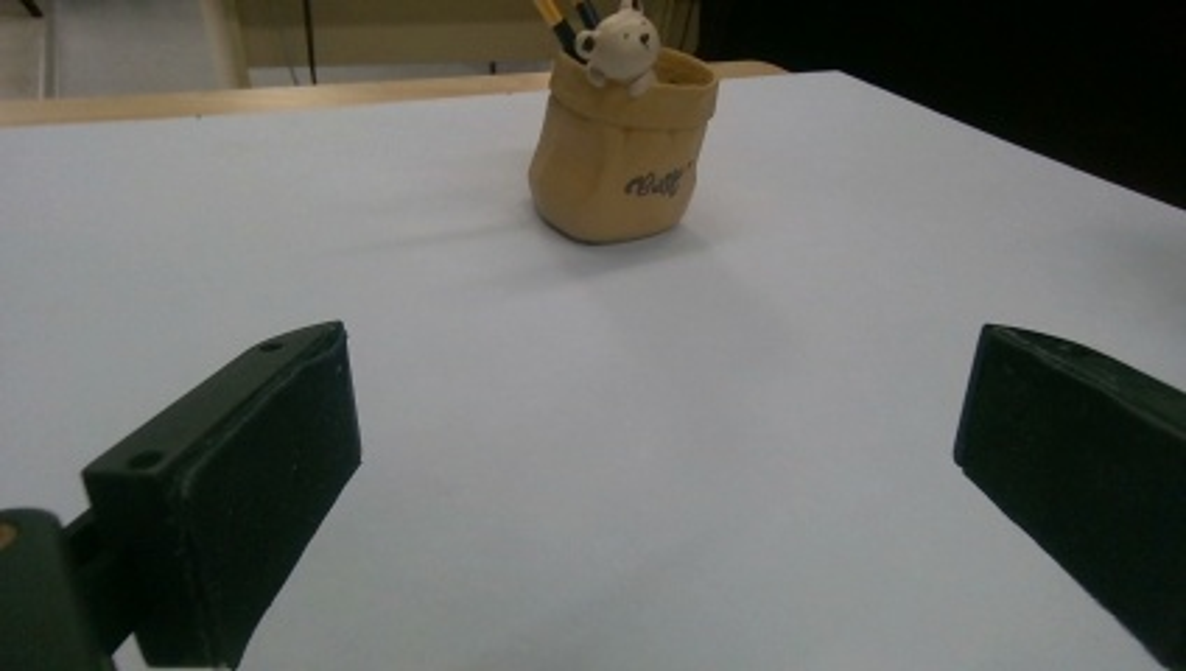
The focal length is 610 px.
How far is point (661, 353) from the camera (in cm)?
24.1
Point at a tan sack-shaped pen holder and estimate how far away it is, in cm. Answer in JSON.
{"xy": [611, 174], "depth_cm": 27.2}
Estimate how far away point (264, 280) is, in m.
0.238
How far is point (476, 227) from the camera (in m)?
0.293
